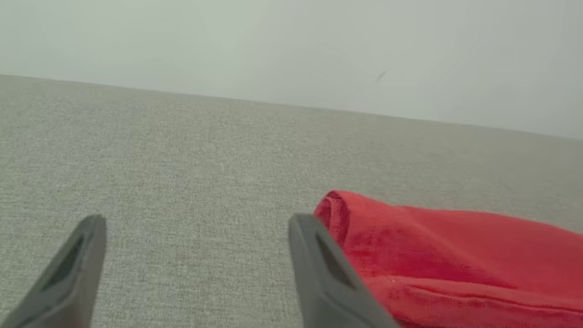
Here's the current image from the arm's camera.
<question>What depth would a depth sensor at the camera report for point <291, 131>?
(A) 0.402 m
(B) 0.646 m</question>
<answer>A</answer>
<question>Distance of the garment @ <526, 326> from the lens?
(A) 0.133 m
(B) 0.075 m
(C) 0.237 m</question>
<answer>C</answer>
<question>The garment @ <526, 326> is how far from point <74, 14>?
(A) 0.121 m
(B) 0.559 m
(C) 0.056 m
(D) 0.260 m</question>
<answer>B</answer>
